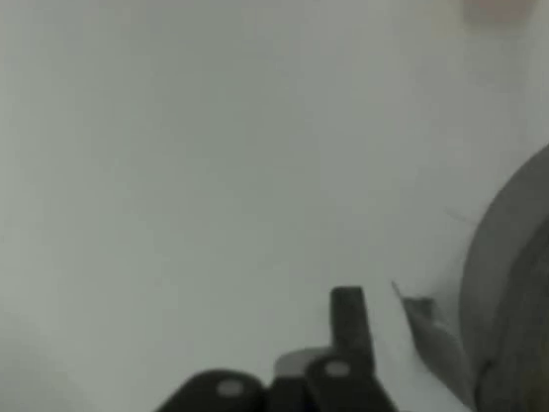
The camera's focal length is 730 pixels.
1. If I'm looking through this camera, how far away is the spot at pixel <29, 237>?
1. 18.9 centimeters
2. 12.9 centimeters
1
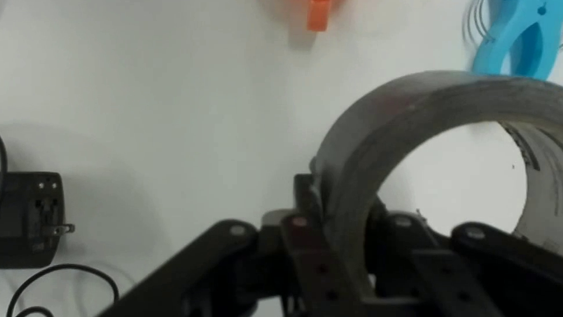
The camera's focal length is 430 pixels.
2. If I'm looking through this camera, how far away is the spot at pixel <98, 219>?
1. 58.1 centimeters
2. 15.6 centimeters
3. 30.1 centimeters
3
